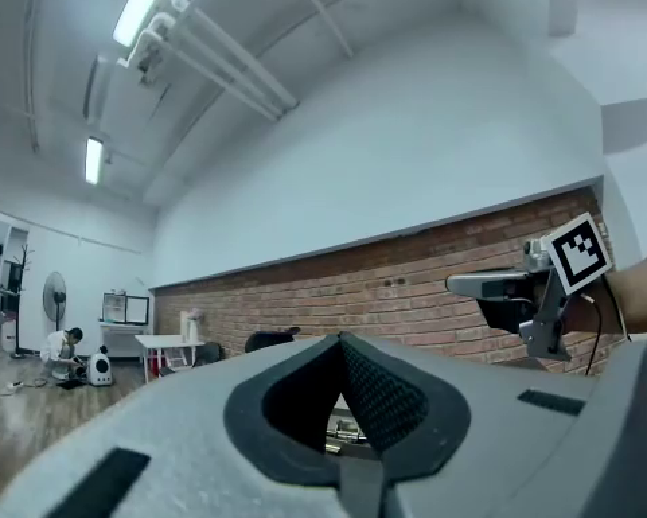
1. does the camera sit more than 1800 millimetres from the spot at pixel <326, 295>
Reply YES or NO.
NO
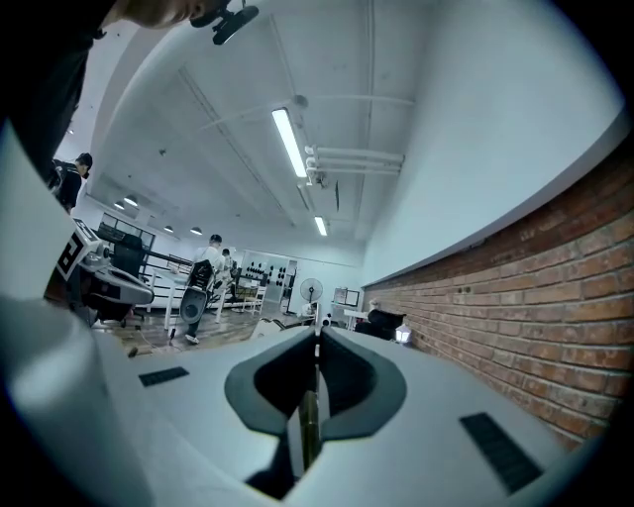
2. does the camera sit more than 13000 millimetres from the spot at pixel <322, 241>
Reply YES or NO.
NO
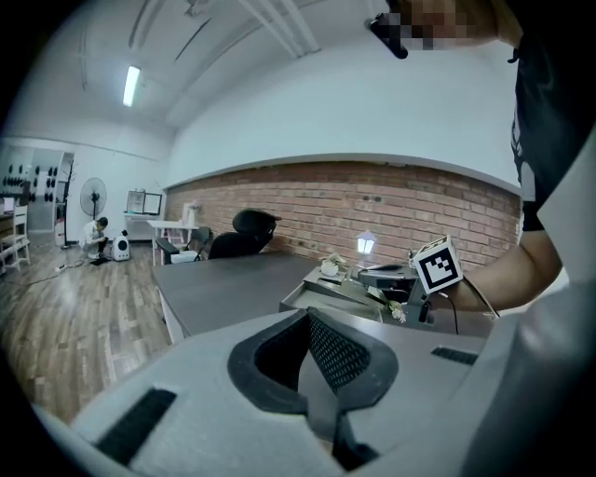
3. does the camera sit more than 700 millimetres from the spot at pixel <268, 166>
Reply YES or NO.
YES
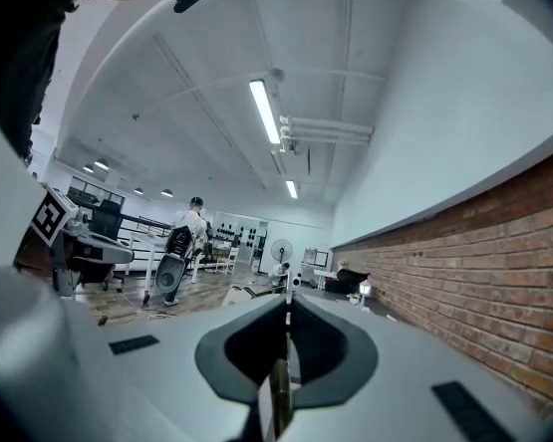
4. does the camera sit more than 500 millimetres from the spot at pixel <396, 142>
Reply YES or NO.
YES
